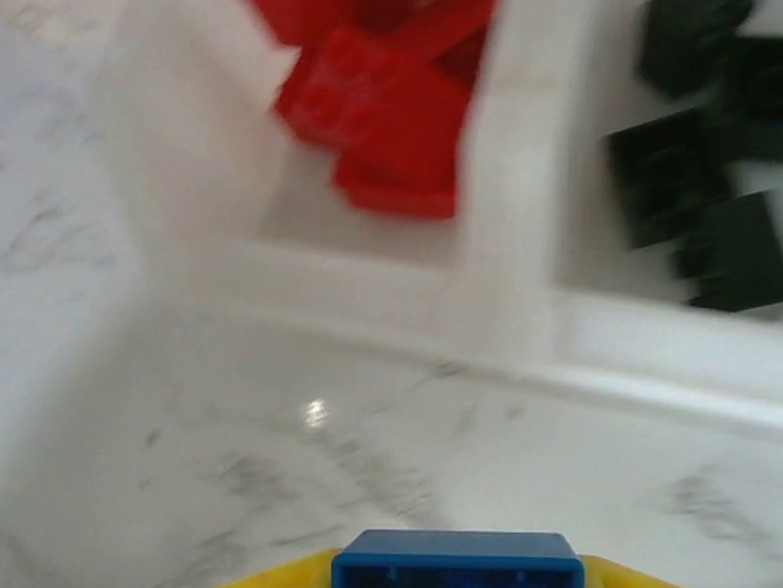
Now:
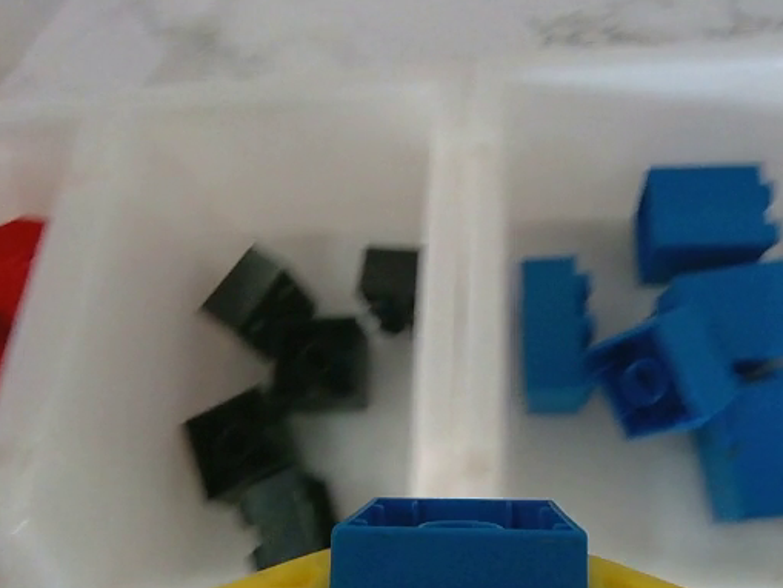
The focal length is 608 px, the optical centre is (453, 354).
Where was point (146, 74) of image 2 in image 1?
out of view
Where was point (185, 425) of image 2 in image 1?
[610, 138]
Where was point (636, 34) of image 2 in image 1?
out of view
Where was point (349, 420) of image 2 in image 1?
[773, 178]
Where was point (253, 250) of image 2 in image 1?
out of view
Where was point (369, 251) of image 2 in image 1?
out of view
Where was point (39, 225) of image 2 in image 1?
out of view
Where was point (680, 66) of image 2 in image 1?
out of view
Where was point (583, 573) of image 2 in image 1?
on the gripper
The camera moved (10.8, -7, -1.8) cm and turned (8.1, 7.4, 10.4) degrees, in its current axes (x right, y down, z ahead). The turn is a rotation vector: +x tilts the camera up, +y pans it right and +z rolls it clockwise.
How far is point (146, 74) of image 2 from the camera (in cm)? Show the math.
Same point in image 1: out of view, so can't triangulate
Depth ≈ 31.6 cm
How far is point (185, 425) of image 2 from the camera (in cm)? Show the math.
Same point in image 1: (610, 138)
Lens distortion: small
Corrected for the turn = (610, 138) rotated by (-8.1, -7.4, -10.4) degrees = (493, 218)
Parallax in x = 493 − 185 = 308 px
Pixels from centre = 493 − 453 = 40 px
Depth = (focal length × move right − pixels from centre × move ahead) / parallax = (608 × 10.8 − 40 × (-1.8)) / 308 = (6566.4 − (-72)) / 308 = 6638.4 / 308 = 21.6 cm
